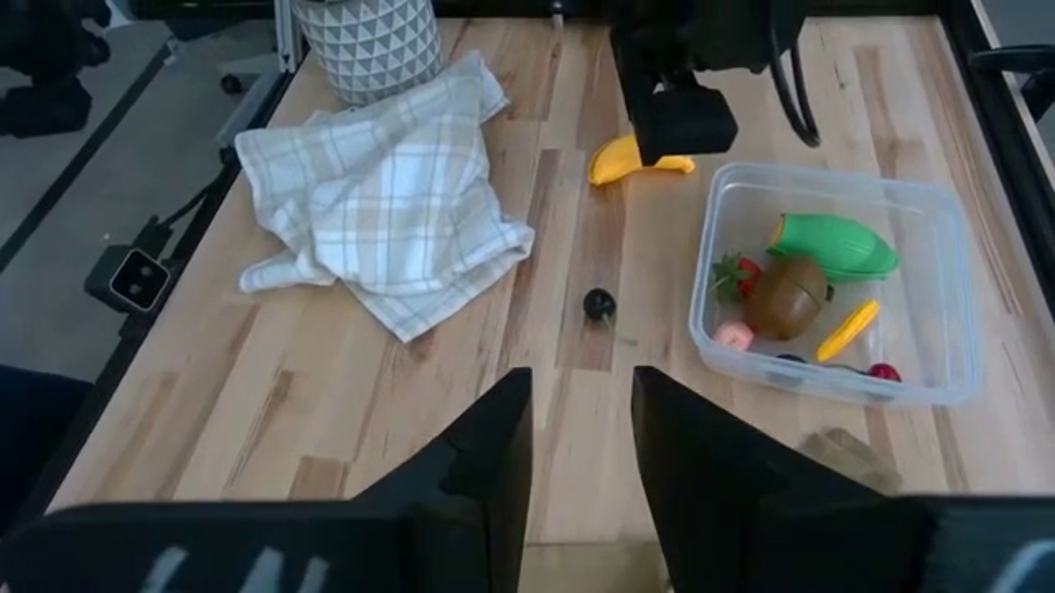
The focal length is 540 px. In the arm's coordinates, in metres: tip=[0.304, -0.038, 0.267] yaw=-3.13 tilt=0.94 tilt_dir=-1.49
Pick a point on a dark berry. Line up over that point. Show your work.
Dark berry: pixel (600, 303)
Spot straight below the gripper: (592, 562)
Offset right in the image ≈ 0.014 m
Offset up in the image ≈ 0.182 m
Image right, in the arm's axes = (cos(yaw), sin(yaw)) = (cos(-3.13), sin(-3.13)) = (-1.000, -0.012)
Image up, in the arm's axes = (-sin(yaw), cos(yaw)) = (0.012, -1.000)
Move = offset right × image right + offset up × image up = 0.014 × (-1.000, -0.012) + 0.182 × (0.012, -1.000) = (-0.012, -0.182) m
Target = tip + move = (0.304, -0.038) + (-0.012, -0.182) = (0.292, -0.220) m
Distance to move = √((-0.012)² + (-0.182)²) = 0.182 m
Lined up before the move (within 0.02 m)? 0.182 ≥ 0.02, so no
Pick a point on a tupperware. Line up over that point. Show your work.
Tupperware: pixel (833, 289)
Spot straight below the gripper: (592, 562)
Offset right in the image ≈ 0.193 m
Offset up in the image ≈ 0.187 m
Image right, in the arm's axes = (cos(yaw), sin(yaw)) = (cos(-3.13), sin(-3.13)) = (-1.000, -0.012)
Image up, in the arm's axes = (-sin(yaw), cos(yaw)) = (0.012, -1.000)
Move = offset right × image right + offset up × image up = 0.193 × (-1.000, -0.012) + 0.187 × (0.012, -1.000) = (-0.191, -0.189) m
Target = tip + move = (0.304, -0.038) + (-0.191, -0.189) = (0.113, -0.227) m
Distance to move = √((-0.191)² + (-0.189)²) = 0.269 m
Lined up before the move (within 0.02 m)? 0.269 ≥ 0.02, so no
